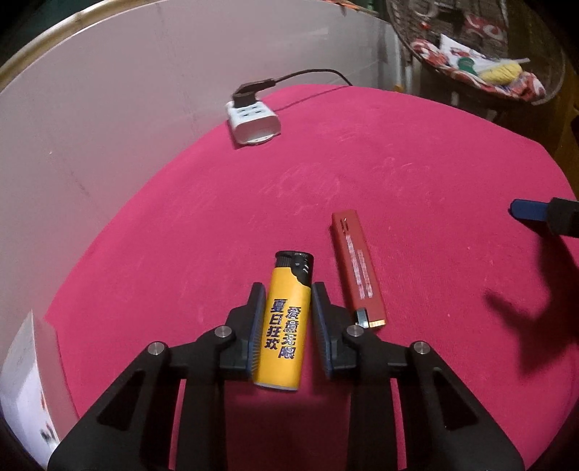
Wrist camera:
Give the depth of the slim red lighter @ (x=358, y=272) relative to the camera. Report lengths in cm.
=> 12.0
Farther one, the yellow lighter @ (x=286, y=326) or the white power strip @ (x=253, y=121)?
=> white power strip
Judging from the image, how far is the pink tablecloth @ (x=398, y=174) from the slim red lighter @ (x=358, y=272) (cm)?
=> 11.6
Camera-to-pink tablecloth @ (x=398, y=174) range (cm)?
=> 18.1
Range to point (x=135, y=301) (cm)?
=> 14.4
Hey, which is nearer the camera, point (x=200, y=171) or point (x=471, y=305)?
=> point (x=471, y=305)
